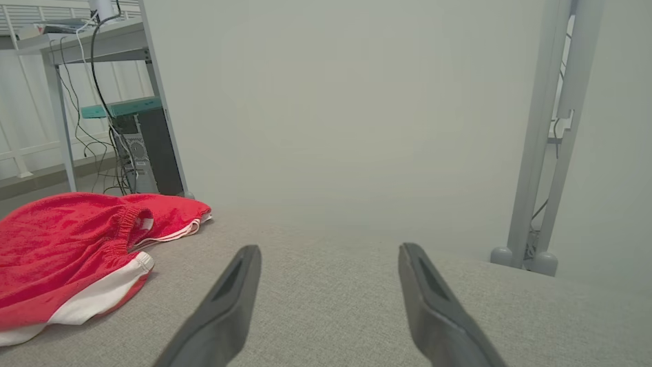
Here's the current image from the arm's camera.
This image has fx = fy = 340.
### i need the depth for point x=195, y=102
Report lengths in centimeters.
99.3 centimeters.

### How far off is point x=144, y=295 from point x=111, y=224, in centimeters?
11.0 centimeters.

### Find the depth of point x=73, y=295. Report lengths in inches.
12.4 inches.

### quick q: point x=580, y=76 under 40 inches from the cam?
Yep.

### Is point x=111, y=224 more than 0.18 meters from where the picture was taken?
Yep.

